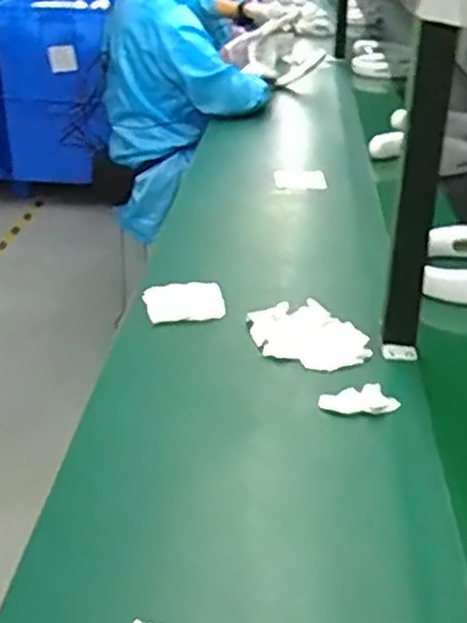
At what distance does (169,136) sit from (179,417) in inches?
52.50

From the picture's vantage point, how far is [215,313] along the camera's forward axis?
1054mm

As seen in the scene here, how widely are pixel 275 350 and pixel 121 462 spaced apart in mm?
261

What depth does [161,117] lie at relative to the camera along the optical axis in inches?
80.05

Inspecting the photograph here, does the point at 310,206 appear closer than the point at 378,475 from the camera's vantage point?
No

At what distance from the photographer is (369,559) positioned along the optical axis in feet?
2.270

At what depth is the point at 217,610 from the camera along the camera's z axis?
647mm

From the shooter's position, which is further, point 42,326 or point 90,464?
point 42,326

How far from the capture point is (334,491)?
0.774m

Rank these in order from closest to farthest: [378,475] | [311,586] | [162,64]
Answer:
[311,586]
[378,475]
[162,64]

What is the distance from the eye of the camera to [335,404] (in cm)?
86.8

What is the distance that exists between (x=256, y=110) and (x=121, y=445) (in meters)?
1.341

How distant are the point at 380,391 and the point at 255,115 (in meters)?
1.259

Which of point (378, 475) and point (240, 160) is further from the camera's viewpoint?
point (240, 160)

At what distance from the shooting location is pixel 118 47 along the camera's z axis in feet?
6.384

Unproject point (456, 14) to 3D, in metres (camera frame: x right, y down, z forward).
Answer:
(0.235, -0.313, 0.799)

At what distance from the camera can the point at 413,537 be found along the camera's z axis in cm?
70.8

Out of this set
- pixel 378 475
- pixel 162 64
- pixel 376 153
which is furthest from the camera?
pixel 162 64

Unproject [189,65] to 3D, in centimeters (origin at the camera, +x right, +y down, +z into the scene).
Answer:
(-11.2, -62.2, 192.5)

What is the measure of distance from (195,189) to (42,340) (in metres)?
0.726

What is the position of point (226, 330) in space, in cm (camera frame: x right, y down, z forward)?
(-1.0, 2.5, 102.0)

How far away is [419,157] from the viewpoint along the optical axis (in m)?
0.864

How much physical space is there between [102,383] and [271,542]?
0.992ft
